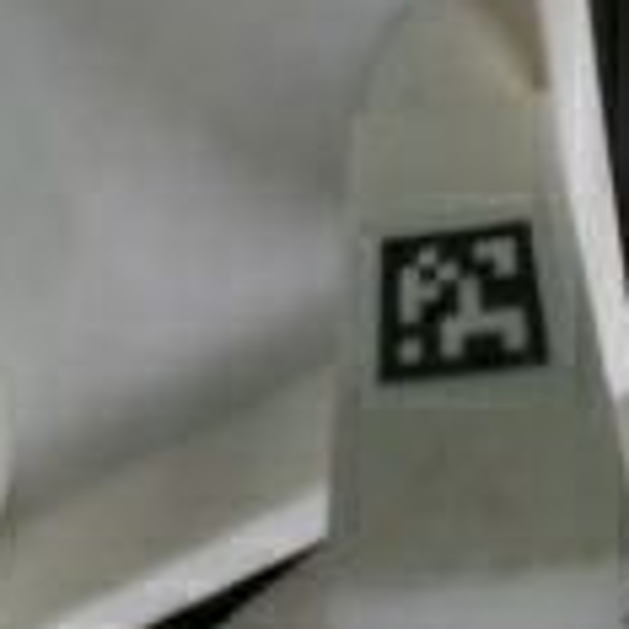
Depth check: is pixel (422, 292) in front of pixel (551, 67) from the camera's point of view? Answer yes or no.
Yes.
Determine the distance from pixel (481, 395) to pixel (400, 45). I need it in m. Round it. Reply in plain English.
That's roughly 0.07 metres.
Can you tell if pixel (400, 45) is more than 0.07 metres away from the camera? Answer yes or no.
Yes.
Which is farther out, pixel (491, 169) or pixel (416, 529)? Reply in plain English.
Pixel (491, 169) lies farther out.
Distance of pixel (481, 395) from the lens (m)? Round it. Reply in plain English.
0.09 metres.
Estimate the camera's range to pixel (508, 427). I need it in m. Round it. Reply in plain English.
Roughly 0.09 metres.
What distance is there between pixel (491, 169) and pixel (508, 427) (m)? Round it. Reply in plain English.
~0.04 metres
